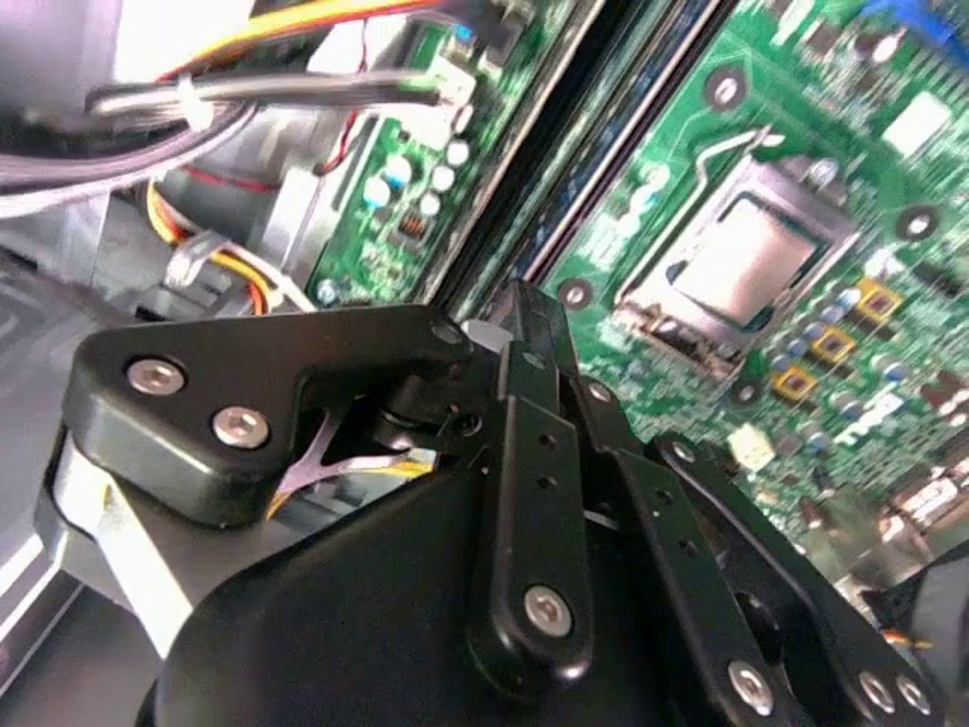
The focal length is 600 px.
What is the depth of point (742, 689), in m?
0.066
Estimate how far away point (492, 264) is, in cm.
19.7
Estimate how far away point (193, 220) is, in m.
0.215
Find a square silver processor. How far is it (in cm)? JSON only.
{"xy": [694, 299], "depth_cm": 19.6}
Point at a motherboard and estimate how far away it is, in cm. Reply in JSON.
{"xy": [762, 287], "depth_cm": 19.1}
